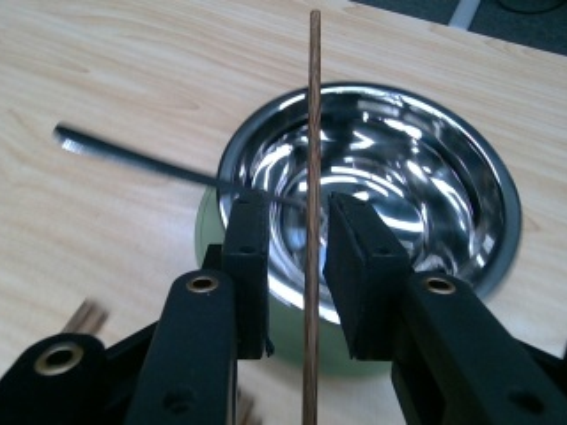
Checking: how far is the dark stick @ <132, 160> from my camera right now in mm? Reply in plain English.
Looks like 153 mm.
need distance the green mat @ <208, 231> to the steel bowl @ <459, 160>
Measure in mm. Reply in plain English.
Estimated: 140 mm.
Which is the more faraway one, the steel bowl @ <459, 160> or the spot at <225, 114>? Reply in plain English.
The spot at <225, 114> lies farther out.
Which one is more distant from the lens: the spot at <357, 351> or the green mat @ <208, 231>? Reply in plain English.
The green mat @ <208, 231> is further.
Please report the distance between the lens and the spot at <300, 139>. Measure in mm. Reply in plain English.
Maybe 218 mm.
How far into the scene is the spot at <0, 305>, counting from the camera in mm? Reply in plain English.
197 mm from the camera.
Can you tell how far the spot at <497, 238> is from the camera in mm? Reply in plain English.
It's roughly 171 mm from the lens.
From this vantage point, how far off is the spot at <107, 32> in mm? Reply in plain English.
Around 320 mm.
